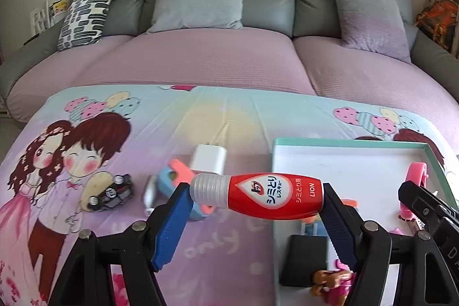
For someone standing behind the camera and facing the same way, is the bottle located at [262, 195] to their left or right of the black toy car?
Right.

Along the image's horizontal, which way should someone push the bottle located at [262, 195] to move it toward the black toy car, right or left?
Left.

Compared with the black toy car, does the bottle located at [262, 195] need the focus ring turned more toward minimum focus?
Yes.

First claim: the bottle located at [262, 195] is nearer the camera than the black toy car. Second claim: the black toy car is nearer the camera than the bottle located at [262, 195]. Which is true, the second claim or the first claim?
The first claim.

